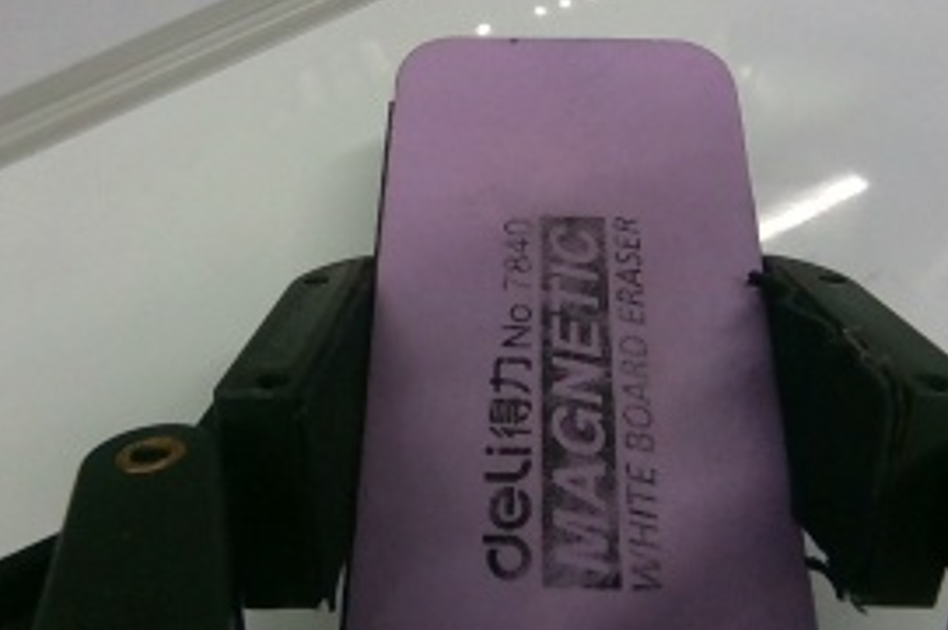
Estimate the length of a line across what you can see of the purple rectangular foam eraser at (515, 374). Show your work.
Actual size ~ 4.5 cm
Edge pixels: (372, 374), (771, 374)
Apparent size = 771 - 372 = 399 px
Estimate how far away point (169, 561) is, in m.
0.052
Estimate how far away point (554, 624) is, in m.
0.074
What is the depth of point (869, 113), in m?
0.140
